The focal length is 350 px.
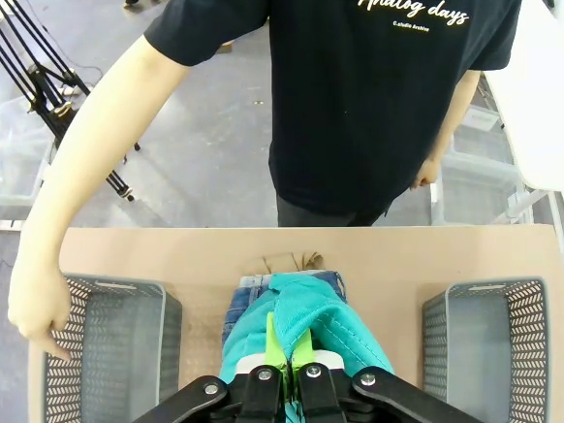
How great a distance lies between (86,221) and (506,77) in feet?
6.222

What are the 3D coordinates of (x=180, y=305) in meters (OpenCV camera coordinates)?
(-0.181, 0.167, 0.595)

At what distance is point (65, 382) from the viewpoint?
48.9 cm

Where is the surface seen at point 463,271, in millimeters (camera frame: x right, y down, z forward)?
(364, 117, 630)

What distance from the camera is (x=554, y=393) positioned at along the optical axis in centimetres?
51.7

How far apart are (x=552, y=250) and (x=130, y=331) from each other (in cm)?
92.7

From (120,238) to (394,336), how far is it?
564 millimetres

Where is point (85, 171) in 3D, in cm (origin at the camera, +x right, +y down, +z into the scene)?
(-21.3, -4.5, 33.9)

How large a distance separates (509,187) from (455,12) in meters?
1.710

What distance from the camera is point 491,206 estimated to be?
162.8cm

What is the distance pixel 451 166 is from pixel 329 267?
4.247 ft

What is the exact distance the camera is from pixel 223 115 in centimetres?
182.5

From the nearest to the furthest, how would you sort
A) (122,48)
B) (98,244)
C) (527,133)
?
(98,244), (527,133), (122,48)

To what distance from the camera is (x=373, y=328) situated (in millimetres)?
593

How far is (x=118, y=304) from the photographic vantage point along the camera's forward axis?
602 mm

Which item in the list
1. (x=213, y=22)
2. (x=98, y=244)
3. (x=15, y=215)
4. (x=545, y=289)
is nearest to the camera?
(x=213, y=22)

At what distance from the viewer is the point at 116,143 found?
1.172 feet

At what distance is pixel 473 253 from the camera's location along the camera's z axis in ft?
2.108

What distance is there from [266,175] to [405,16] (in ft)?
4.491

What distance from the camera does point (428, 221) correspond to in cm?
163.0

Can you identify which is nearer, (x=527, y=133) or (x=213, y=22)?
(x=213, y=22)

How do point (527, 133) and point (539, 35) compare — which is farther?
point (539, 35)
